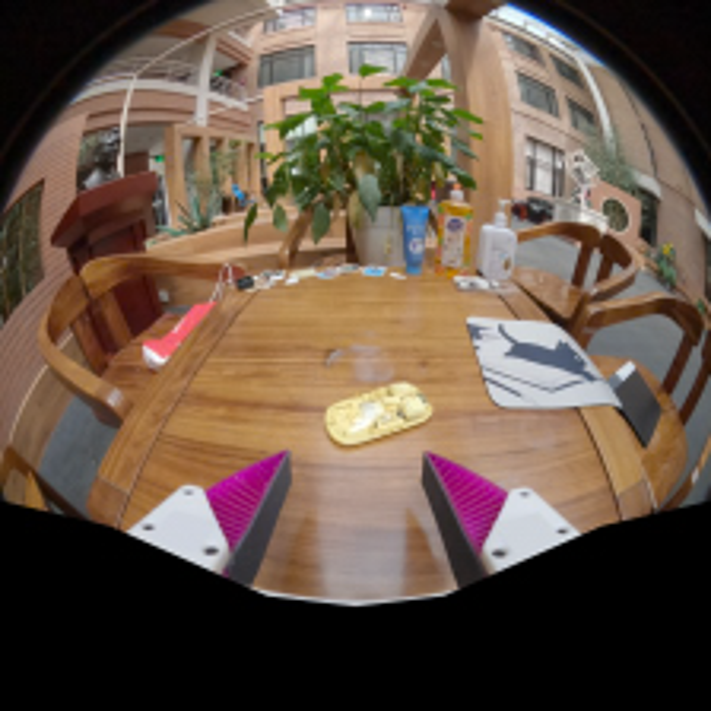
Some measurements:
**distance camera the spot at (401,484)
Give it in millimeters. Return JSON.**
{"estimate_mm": 222}

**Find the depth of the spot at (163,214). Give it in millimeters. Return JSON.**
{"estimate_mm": 4489}

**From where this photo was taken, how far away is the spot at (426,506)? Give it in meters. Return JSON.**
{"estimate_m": 0.202}

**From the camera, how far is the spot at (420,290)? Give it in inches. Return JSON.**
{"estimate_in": 21.4}

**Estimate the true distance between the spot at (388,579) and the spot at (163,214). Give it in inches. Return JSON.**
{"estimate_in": 276.1}

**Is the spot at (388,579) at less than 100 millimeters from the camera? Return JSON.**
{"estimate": false}

